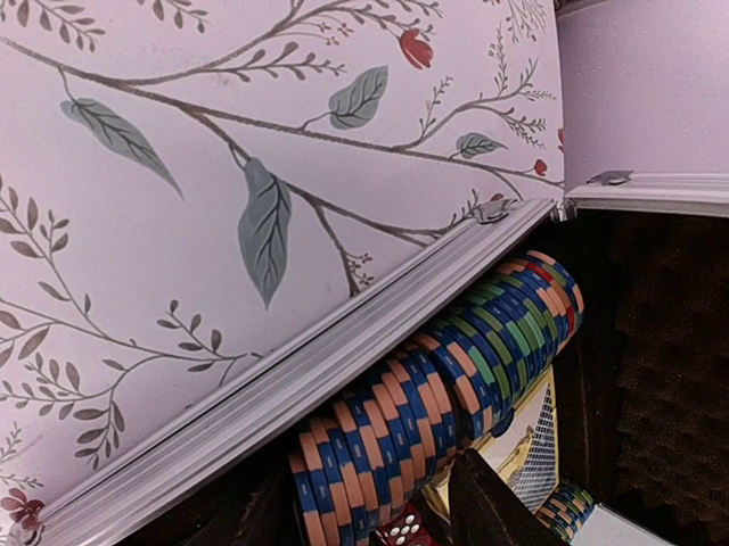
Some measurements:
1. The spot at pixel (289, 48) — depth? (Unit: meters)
0.103 m
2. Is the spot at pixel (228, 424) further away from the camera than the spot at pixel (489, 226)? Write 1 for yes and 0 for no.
0
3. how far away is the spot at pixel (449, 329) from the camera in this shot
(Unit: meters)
0.104 m
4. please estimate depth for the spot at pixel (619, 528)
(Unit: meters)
0.168 m
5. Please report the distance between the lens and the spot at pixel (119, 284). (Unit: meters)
0.084 m
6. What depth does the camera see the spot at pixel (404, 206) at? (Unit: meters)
0.129 m
